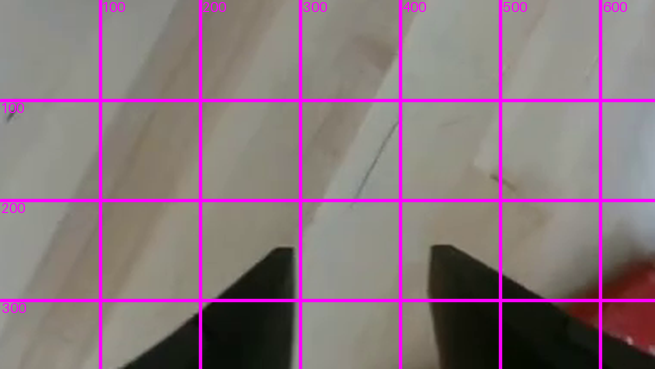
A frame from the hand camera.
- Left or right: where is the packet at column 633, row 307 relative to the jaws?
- Right
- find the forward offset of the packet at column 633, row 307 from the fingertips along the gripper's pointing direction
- Approximately 3.5 in
